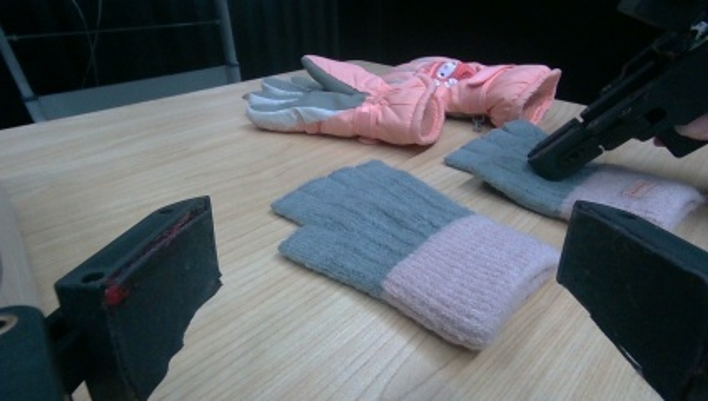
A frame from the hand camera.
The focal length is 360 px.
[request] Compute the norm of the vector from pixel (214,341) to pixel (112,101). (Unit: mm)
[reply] Around 1653 mm.
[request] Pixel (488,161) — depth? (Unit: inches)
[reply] Around 10.9 in.
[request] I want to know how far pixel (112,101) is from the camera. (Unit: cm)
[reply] Around 145.2 cm.
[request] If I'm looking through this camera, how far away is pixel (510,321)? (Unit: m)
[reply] Around 0.163 m.
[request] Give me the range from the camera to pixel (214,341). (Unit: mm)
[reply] Around 156 mm.
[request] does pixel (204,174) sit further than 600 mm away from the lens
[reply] Nope.
